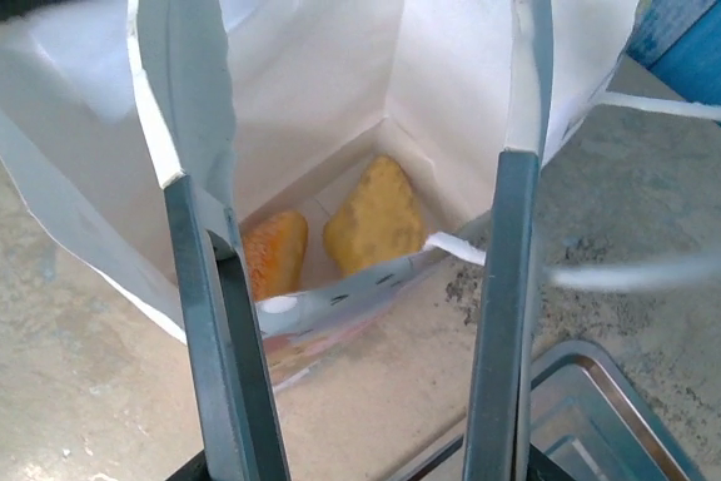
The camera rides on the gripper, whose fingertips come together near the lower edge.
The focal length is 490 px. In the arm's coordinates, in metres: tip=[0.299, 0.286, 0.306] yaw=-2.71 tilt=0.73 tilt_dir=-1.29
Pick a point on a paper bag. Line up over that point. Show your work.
Paper bag: at (298, 77)
Where the gripper would land: (319, 430)
Gap right in the image ≈ -0.020 m
Gap up in the image ≈ 0.202 m
Image right, in the arm's axes = (cos(yaw), sin(yaw)) = (cos(-2.71), sin(-2.71)) = (-0.908, -0.418)
Image up, in the arm's axes = (-sin(yaw), cos(yaw)) = (0.418, -0.908)
Move = gap right × image right + gap up × image up = -0.020 × (-0.908, -0.418) + 0.202 × (0.418, -0.908) = (0.103, -0.175) m
New position = tip + move = (0.299, 0.286) + (0.103, -0.175) = (0.402, 0.111) m
Length of the move = √(0.103² + (-0.175)²) = 0.203 m
Lined up already (within 0.02 m)? 0.203 ≥ 0.02, so no
